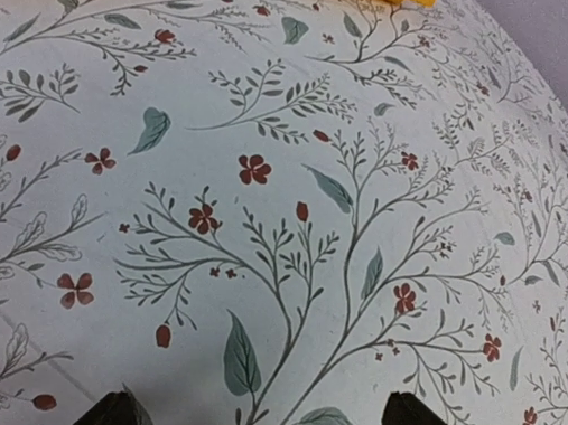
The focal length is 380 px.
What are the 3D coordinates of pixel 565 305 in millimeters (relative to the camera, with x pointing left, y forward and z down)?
(-229, 247, 73)

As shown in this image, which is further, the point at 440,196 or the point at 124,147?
the point at 440,196

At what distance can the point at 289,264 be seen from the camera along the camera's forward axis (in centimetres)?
16.1

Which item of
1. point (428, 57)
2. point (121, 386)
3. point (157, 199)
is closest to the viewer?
point (121, 386)

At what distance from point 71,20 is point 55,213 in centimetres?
11.6

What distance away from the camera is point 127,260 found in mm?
133

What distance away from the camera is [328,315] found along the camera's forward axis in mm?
158

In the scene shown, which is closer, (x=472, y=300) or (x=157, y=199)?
(x=157, y=199)

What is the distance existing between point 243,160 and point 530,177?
10.76 inches

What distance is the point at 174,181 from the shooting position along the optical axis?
0.15 meters

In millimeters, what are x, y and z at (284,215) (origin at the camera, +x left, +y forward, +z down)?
(0, 170, 1)

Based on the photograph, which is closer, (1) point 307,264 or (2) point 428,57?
(1) point 307,264

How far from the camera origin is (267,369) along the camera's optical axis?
0.14 m

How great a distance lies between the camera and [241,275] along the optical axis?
15.0 cm

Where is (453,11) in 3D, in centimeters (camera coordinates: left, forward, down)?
(-21.5, 40.3, -25.1)

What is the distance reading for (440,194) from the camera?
225 millimetres

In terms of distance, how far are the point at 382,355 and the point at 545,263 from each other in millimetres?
190

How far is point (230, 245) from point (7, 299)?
9.0 centimetres

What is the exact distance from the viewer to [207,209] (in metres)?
0.16

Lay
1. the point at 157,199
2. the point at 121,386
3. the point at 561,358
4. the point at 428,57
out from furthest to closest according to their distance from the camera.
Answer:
the point at 428,57 → the point at 561,358 → the point at 157,199 → the point at 121,386

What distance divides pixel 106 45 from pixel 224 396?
175mm

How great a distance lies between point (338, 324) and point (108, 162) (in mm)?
119

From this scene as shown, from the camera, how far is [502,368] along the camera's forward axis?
190 millimetres
